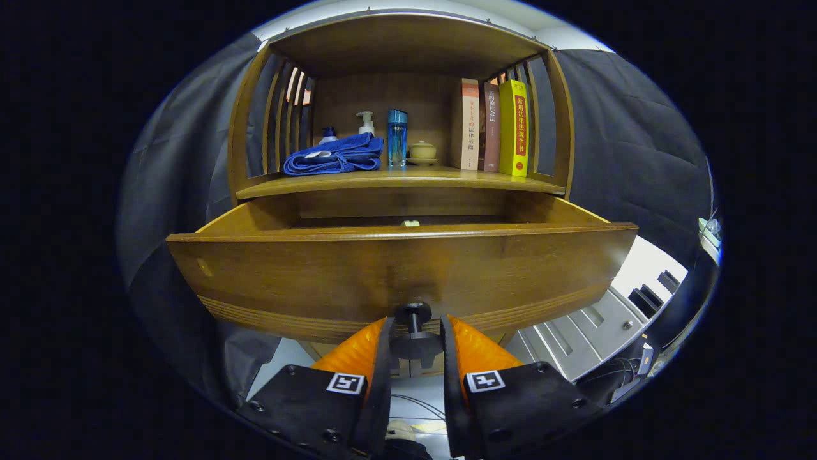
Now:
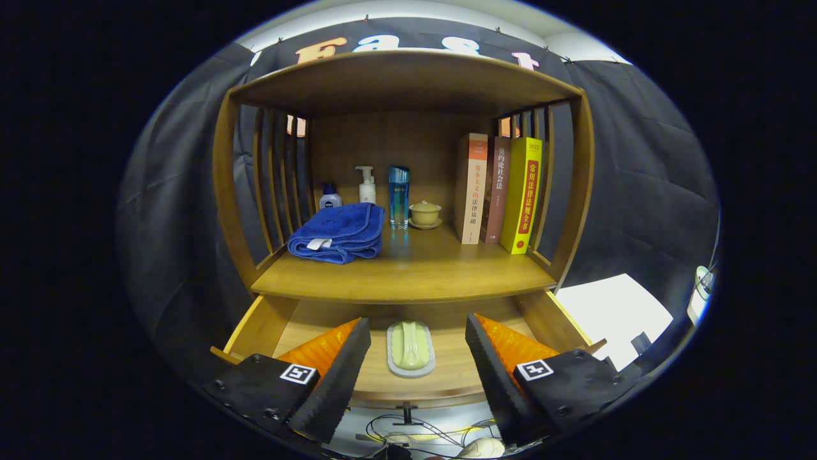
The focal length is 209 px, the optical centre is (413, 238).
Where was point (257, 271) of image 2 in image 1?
[249, 181]
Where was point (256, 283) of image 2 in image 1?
[245, 190]
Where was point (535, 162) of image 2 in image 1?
[521, 97]
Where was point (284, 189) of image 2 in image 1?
[290, 123]
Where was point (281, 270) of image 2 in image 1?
[274, 182]
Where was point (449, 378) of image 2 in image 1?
hidden
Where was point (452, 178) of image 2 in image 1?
[448, 126]
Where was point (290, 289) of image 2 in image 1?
[281, 186]
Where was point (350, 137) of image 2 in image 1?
[353, 91]
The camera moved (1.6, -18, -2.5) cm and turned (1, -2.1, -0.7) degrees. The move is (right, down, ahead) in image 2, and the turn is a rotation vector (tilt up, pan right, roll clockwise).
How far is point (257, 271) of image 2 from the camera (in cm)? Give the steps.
Match in image 1: (249, 181)
Lens distortion: too large to triangulate
Estimated depth ≈ 30.0 cm
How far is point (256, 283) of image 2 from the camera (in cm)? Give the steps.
Match in image 1: (245, 190)
Lens distortion: too large to triangulate
Estimated depth ≈ 28.6 cm
